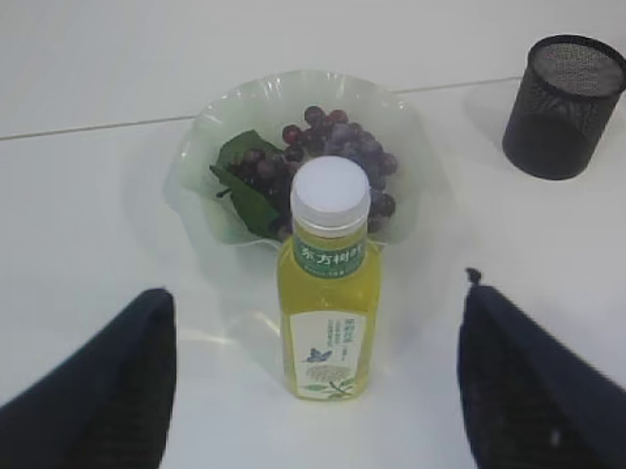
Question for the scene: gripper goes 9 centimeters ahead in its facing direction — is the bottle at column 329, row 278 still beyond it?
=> Yes
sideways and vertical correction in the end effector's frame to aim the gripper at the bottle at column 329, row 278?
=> 1.0 centimeters right and 11.0 centimeters down
